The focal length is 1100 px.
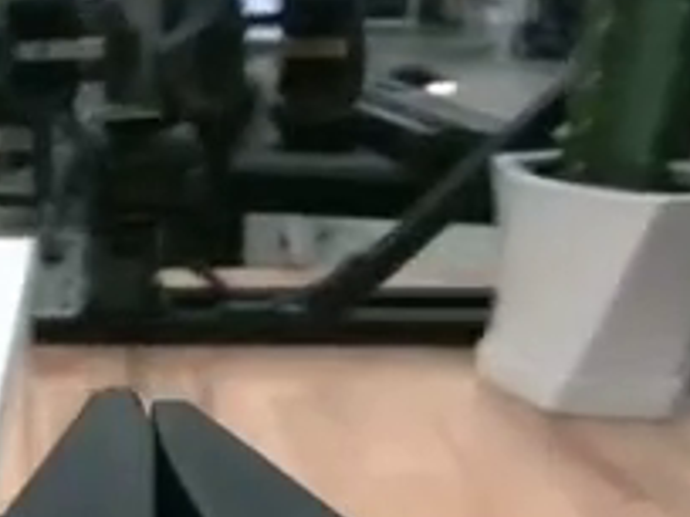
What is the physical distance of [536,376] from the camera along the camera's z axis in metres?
0.712

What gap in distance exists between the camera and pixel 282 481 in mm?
86

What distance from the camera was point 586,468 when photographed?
0.636 m

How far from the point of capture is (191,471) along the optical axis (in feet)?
0.283

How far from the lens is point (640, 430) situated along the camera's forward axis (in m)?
0.685

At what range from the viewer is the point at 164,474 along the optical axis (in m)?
0.086

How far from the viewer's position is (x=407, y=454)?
619mm
